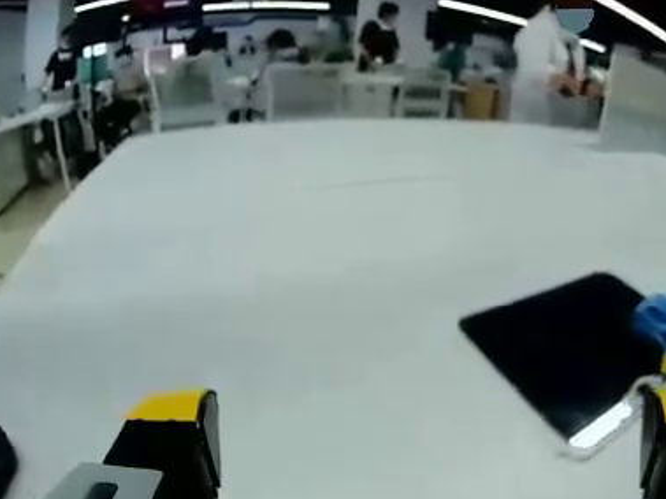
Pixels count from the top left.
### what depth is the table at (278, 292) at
Approximately 0.376 m.

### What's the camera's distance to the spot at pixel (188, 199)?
Approximately 0.599 m.

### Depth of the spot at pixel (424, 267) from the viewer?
Approximately 0.409 m.

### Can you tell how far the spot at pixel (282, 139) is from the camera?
Approximately 0.957 m.

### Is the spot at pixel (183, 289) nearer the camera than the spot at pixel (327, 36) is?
Yes.

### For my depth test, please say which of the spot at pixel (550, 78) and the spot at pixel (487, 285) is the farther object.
The spot at pixel (550, 78).

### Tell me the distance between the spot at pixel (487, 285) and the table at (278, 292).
Approximately 0.220 m.

